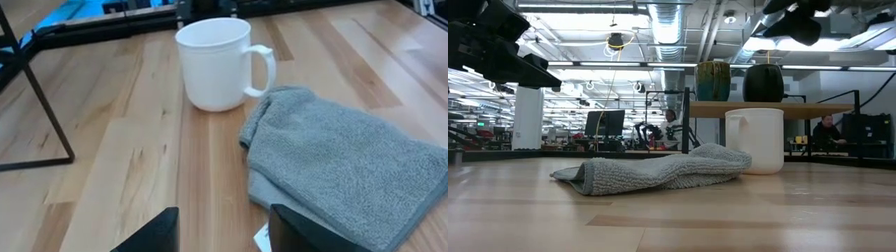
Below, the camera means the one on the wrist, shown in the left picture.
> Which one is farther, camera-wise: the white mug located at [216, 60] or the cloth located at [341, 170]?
the white mug
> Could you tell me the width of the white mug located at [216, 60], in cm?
10.1 centimetres
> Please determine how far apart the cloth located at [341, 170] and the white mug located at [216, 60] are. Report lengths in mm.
172 millimetres
